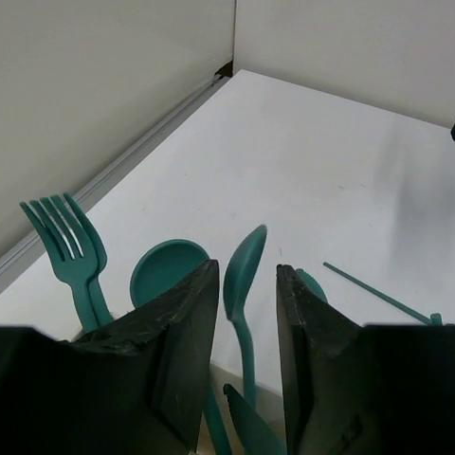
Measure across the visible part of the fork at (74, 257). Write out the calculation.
Actual size ≈ 2.2 cm
Endpoints: (53, 268), (93, 248)
Size in the image = √((93 - 53)² + (268 - 248)²) = 45 px
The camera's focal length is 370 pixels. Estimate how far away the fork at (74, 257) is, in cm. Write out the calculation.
Depth = focal length · actual size / size in the image = 370 · 2.2 / 45 = 18.1 cm
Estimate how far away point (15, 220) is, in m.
0.444
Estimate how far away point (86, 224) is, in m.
0.188
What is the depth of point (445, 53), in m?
0.666
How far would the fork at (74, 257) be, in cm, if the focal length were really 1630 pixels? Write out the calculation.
Depth = focal length · actual size / size in the image = 1630 · 2.2 / 45 = 79.7 cm
